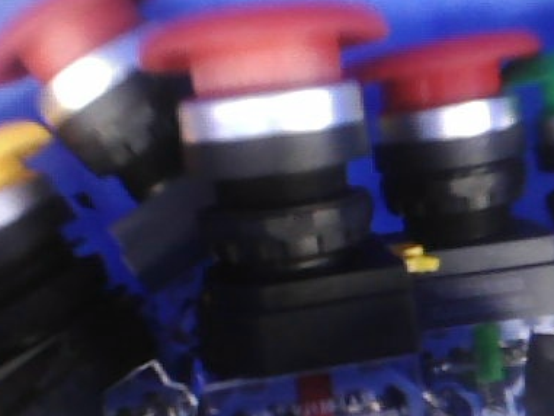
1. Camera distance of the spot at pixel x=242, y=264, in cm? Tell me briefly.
The camera is 11 cm from the spot at pixel x=242, y=264.
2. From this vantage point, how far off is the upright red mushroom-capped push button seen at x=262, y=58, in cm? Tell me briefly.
10 cm or so.
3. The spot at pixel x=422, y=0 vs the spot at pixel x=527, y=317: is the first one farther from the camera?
Yes.
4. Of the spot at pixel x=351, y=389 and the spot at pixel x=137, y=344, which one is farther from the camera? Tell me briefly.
the spot at pixel x=137, y=344
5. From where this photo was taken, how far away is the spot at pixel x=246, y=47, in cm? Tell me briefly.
Maybe 10 cm.
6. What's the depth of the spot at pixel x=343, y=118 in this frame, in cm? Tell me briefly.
Roughly 10 cm from the viewpoint.
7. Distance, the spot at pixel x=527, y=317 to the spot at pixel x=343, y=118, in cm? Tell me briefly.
Best guess: 6 cm.
